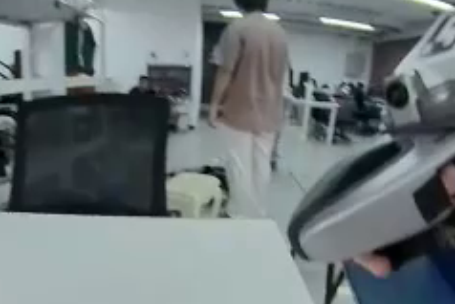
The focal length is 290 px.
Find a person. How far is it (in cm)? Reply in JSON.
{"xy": [255, 71], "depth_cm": 157.3}
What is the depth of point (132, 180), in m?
0.824
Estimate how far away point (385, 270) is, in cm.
16.3
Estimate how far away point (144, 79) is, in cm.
508.2
